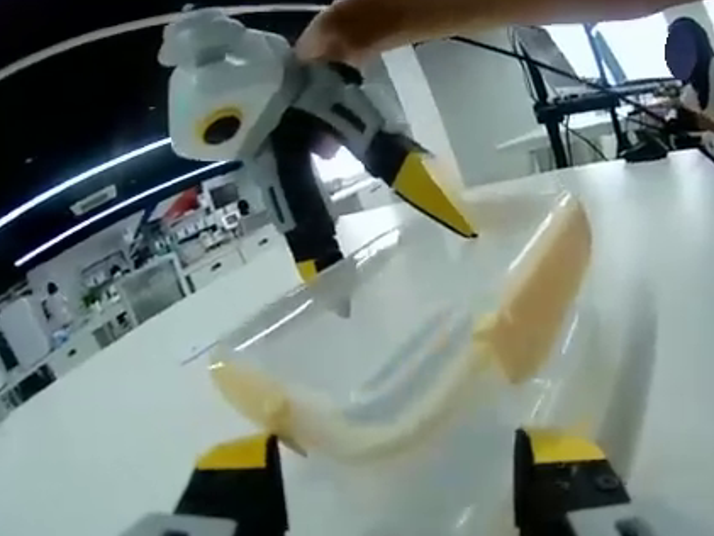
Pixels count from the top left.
What's the front-to-back distance from point (x=317, y=502) to point (x=697, y=262), relative to the camera?
The distance from the camera to point (x=697, y=262) minus the distance to point (x=317, y=502) comes out to 2.4 centimeters.
What's the front-to-back distance from point (x=462, y=516) to point (x=285, y=107), relative to the camera?
The distance from the camera to point (x=285, y=107) minus the distance to point (x=462, y=516) comes out to 9.3 centimeters.
What's the front-to-back distance from point (x=358, y=530) to point (x=139, y=340), relative to the camera?
The distance from the camera to point (x=139, y=340) minus the distance to point (x=358, y=530) comes out to 59.9 centimeters.
Point (x=623, y=323) — depth?
The distance between the lens and point (x=623, y=323) is 17.1 centimeters.
Point (x=358, y=530) and point (x=285, y=107): distance?
Going straight from point (x=358, y=530) to point (x=285, y=107) covers 23.2 centimeters.
how far is point (x=462, y=516) from point (x=697, y=262) in real life
A straight line from point (x=697, y=262) to point (x=462, y=516) would be 24.2 centimeters long.
